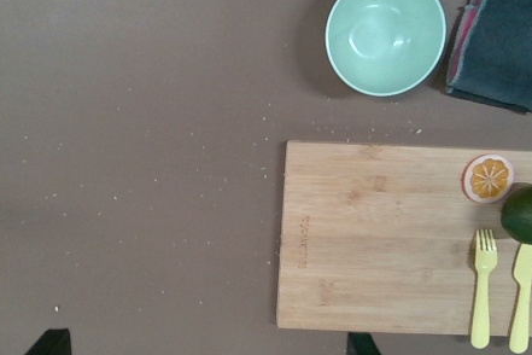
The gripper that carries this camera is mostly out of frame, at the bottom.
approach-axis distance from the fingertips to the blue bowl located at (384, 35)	35.6 cm
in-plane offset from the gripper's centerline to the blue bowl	Right by 16.4 cm; up by 16.7 cm
